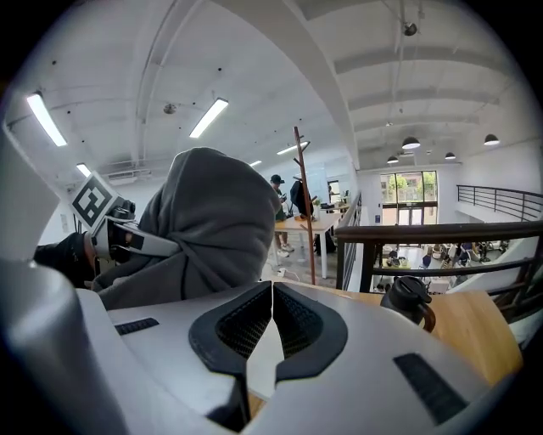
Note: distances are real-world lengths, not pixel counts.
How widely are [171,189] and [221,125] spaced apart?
4.073m

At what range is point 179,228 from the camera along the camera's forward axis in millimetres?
160

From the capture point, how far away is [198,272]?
15.3 cm

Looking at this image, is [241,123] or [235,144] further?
[235,144]

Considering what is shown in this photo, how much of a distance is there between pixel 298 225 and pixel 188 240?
5.900 feet

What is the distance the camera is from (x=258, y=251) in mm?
190

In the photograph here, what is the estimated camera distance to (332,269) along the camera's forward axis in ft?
6.040

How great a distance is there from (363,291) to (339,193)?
225.33 inches

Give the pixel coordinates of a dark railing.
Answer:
[424, 234]

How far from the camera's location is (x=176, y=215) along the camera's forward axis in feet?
0.512

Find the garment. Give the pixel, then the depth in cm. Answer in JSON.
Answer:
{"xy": [198, 229], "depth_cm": 15.9}

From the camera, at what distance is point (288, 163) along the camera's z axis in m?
5.170

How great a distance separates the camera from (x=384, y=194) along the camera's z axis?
534.4 cm

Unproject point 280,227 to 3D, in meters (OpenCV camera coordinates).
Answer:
(0.113, 0.143, 2.009)

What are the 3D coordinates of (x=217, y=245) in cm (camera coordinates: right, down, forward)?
(-7.6, 3.7, 16.4)

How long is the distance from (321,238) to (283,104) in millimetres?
3400

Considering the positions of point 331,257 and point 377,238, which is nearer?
point 377,238

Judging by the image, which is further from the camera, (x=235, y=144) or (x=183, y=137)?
(x=235, y=144)

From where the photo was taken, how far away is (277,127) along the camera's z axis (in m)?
3.773
